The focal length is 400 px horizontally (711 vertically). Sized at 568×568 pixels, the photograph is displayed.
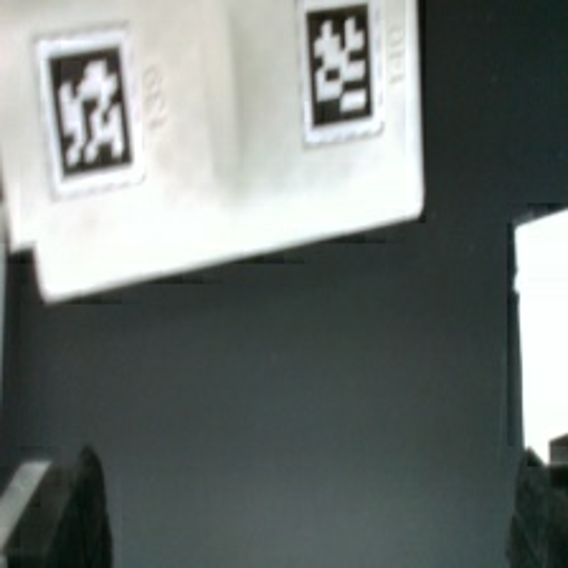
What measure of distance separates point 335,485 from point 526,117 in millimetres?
105

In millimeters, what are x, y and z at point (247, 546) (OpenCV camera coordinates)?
(-15, 56, 149)

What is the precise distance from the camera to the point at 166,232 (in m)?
0.121

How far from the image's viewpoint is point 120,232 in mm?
120

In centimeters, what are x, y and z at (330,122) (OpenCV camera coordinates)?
(1.3, -2.8, 12.6)

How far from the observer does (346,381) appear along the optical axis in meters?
0.149

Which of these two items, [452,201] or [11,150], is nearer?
[11,150]

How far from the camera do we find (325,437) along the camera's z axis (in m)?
0.149

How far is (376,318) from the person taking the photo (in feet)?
0.487

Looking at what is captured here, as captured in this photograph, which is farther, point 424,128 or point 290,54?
point 424,128

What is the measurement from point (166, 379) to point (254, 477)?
0.124ft

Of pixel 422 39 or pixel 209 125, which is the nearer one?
pixel 209 125

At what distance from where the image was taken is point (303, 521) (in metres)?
0.151

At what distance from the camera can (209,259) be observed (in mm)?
125

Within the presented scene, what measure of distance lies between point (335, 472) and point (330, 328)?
3.2 cm

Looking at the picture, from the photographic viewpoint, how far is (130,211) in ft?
0.391

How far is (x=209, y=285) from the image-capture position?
0.451 feet

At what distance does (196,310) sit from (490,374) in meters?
0.113

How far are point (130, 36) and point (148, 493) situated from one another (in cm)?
8.5

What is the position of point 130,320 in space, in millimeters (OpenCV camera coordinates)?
(-53, 8, 134)

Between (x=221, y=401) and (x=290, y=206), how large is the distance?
0.047m
